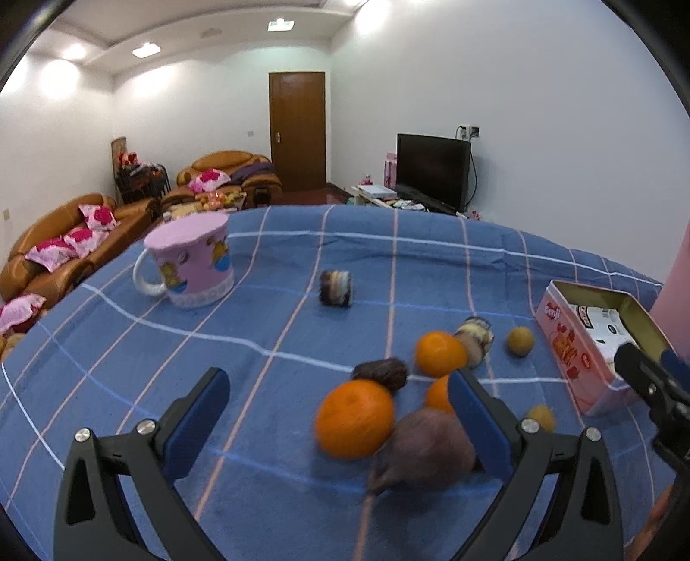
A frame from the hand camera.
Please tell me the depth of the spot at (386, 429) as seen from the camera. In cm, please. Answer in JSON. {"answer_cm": 12.5}
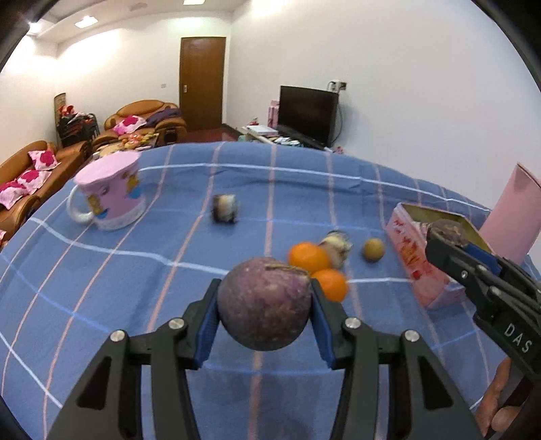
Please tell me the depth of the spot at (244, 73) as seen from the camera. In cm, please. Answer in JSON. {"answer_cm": 265.7}
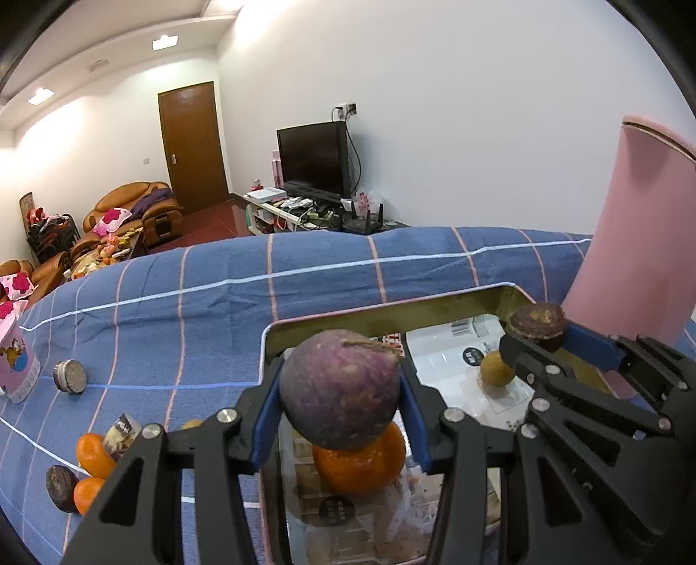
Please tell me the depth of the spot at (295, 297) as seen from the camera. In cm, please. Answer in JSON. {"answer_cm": 21.5}
